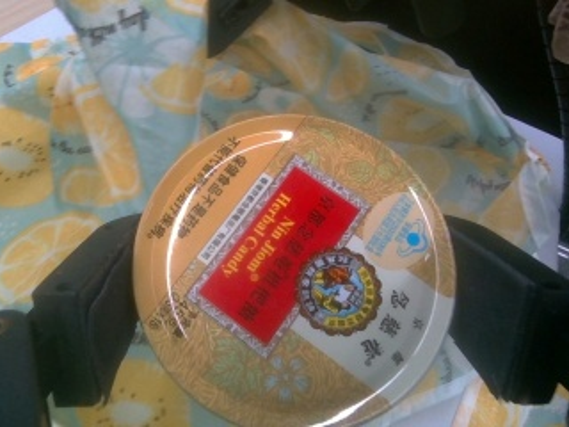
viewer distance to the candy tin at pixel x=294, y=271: 7.1 cm
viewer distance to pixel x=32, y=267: 20.8 cm
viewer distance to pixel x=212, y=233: 7.1 cm
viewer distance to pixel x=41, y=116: 25.9 cm
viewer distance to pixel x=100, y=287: 6.3 cm
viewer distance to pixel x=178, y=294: 6.8 cm
